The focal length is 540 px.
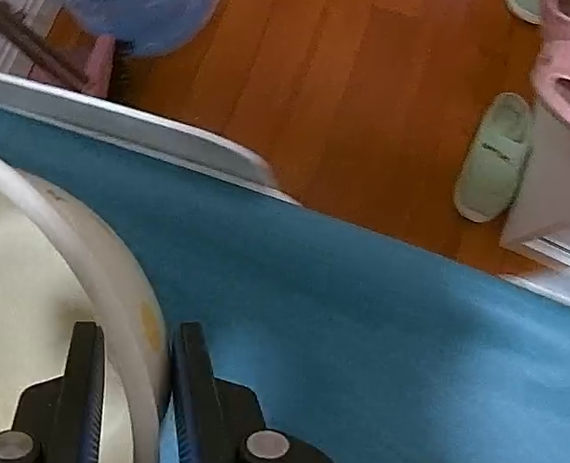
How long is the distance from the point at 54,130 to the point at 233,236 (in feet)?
0.262

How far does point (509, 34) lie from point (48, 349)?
998 millimetres

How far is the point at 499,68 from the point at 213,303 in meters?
0.898

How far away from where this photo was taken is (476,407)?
0.165 meters

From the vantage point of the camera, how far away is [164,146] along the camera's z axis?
0.568 ft

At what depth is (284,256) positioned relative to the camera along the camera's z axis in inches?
6.90

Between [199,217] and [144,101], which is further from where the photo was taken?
[144,101]

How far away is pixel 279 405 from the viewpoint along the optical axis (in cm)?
17.3

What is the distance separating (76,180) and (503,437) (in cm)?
17.7

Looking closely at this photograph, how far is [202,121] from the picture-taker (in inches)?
37.64

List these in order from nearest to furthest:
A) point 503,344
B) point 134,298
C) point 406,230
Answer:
point 134,298 → point 503,344 → point 406,230

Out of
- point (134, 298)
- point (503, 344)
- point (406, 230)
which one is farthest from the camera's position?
point (406, 230)

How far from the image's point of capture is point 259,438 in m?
0.082

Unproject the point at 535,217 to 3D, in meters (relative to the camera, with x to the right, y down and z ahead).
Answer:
(0.364, -0.014, 0.717)

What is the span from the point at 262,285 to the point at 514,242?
729mm

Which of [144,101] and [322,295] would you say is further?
[144,101]

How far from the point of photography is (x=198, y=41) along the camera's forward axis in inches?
38.18

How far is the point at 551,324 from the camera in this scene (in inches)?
6.43

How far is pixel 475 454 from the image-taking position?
16.4 cm

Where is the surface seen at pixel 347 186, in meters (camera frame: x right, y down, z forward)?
(0.109, -0.075, 0.920)

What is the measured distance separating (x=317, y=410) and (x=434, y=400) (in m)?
0.039

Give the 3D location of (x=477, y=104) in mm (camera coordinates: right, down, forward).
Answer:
(352, -213, 904)

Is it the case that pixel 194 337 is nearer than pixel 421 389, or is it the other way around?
pixel 194 337
